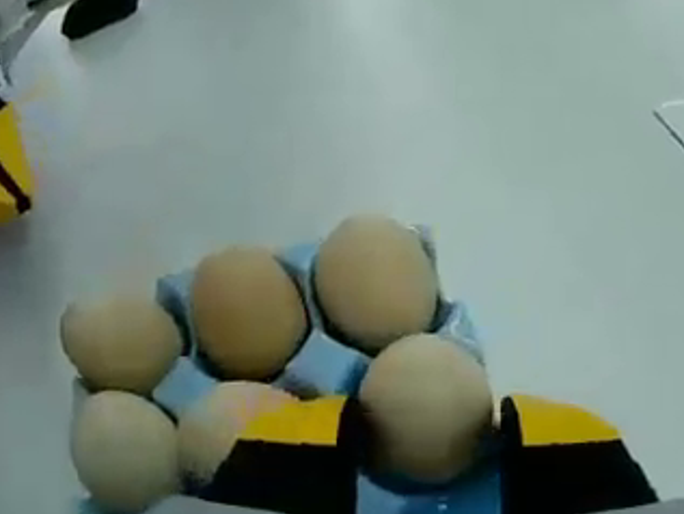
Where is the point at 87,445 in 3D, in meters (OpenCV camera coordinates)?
(-0.077, 0.058, 0.112)

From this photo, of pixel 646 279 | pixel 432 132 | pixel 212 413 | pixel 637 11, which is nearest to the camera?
pixel 212 413

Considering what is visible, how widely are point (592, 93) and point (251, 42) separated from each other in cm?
25.6

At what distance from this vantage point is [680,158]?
8.11 inches

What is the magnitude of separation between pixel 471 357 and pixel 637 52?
0.992ft

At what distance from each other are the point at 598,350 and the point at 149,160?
259 millimetres

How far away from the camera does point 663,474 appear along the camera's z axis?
125 mm

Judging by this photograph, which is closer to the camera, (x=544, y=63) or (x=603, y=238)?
(x=603, y=238)

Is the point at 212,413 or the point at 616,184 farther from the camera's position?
the point at 616,184

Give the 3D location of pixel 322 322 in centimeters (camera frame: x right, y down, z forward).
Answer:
(-0.7, 2.1, 14.8)

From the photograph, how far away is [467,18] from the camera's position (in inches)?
12.39

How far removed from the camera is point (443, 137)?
9.35 inches

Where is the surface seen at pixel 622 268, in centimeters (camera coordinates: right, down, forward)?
(12.4, 0.9, 17.6)

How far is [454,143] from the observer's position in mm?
234

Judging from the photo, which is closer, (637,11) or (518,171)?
(518,171)

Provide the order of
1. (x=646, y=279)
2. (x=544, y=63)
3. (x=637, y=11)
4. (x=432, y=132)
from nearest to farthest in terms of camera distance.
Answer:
(x=646, y=279) → (x=432, y=132) → (x=544, y=63) → (x=637, y=11)

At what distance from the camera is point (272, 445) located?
3.52 inches

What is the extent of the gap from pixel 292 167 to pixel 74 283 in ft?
0.446

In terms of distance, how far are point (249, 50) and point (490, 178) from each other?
0.213 metres

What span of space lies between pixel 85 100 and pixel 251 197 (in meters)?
0.208

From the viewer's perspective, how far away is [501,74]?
0.266 metres

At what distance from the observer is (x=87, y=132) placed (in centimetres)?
28.6

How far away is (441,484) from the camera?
115mm
